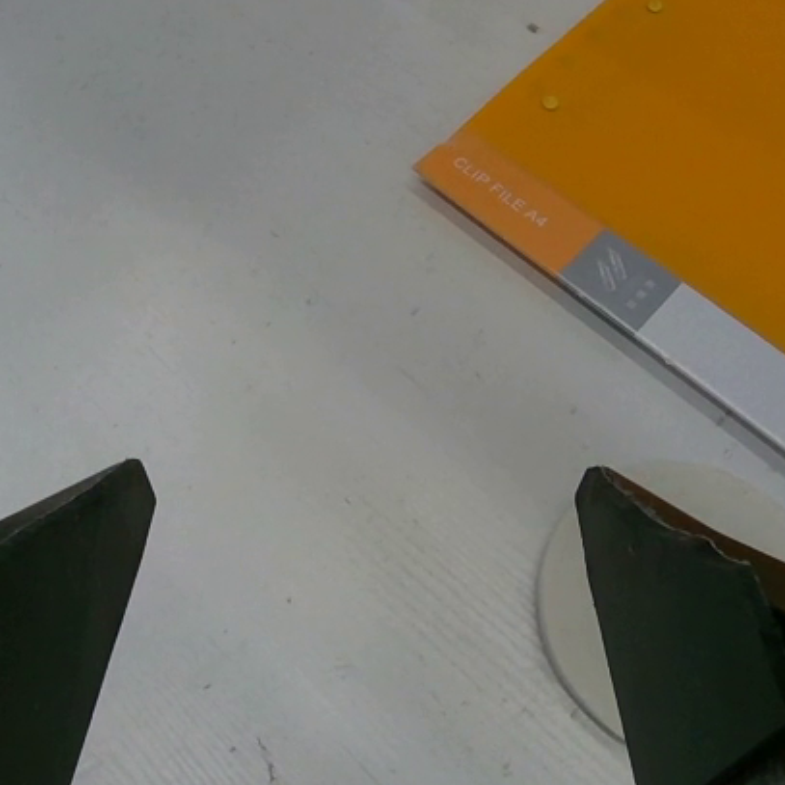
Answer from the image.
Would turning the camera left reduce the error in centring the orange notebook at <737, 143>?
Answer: No.
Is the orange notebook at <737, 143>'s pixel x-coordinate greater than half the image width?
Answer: Yes.
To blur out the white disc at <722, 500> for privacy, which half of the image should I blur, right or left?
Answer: Right.
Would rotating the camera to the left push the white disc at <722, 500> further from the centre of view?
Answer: Yes.
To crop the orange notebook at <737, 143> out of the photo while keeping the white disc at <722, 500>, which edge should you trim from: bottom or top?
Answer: Top.
